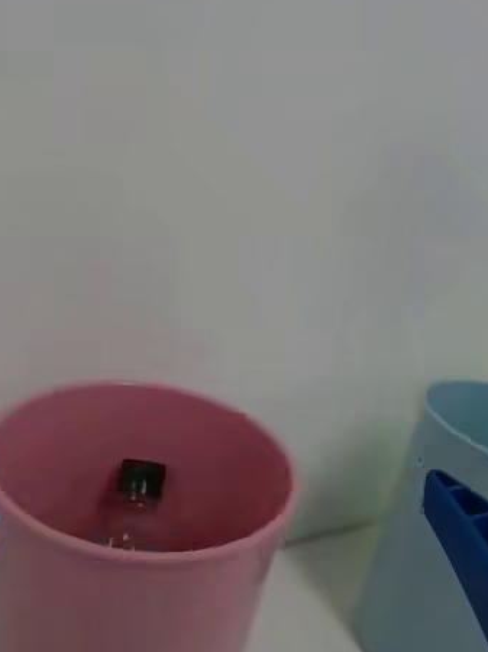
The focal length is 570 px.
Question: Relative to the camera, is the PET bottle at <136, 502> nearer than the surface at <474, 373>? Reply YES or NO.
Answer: YES

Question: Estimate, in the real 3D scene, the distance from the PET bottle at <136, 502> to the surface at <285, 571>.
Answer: About 257 millimetres

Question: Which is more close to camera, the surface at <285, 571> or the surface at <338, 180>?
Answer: The surface at <338, 180>

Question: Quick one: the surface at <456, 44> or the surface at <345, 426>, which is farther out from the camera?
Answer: The surface at <345, 426>

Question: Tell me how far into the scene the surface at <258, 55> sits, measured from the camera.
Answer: About 384 millimetres

